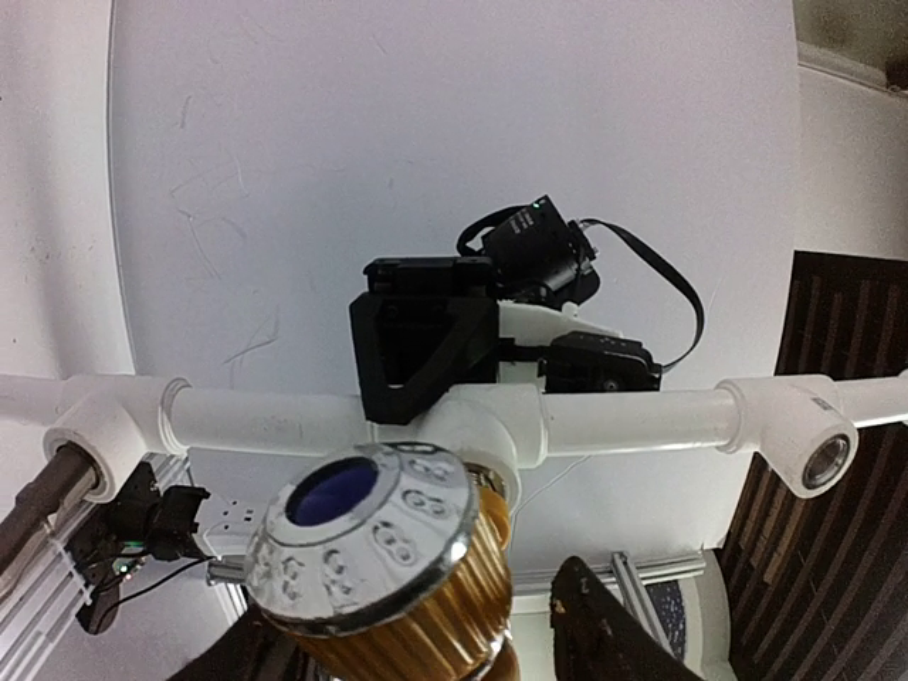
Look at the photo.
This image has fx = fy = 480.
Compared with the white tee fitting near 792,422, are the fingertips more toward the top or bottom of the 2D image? bottom
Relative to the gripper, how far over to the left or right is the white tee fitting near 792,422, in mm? right 143 mm
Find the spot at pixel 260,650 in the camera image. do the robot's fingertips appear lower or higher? higher
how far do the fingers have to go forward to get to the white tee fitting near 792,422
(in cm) approx. 6.7 cm
